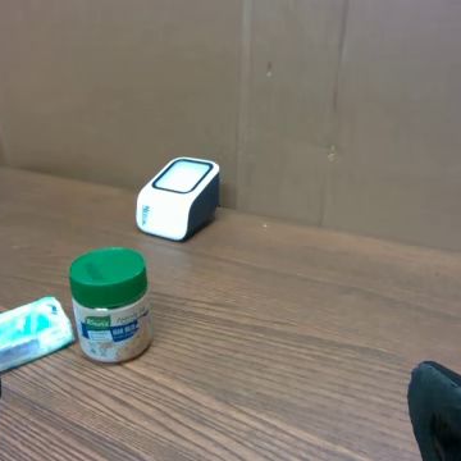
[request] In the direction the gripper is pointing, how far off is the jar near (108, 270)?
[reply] 0.235m
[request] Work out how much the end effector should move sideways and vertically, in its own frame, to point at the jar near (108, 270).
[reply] left: 0.090m, then down: 0.109m
